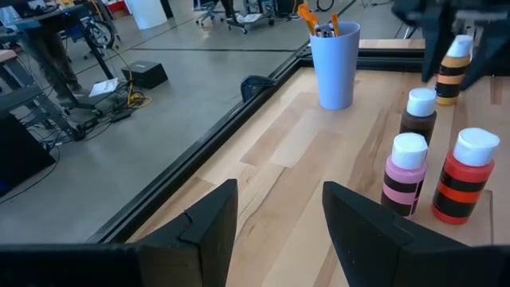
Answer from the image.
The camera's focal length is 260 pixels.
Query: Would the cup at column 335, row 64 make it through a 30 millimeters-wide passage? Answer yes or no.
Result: No.
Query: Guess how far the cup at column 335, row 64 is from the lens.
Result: 40 centimeters.
